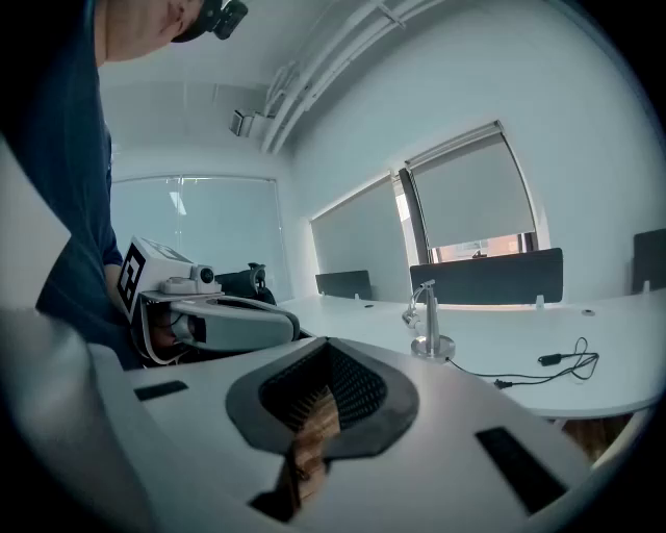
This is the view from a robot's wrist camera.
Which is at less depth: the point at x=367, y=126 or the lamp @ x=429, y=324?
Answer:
the lamp @ x=429, y=324
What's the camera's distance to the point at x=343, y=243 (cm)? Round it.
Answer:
approximately 163 centimetres
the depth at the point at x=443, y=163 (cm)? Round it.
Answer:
approximately 83 centimetres
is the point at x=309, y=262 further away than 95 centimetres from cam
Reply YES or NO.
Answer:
YES
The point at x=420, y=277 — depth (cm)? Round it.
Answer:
approximately 87 centimetres
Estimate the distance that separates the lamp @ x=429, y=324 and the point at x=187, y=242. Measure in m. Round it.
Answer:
approximately 2.01 metres
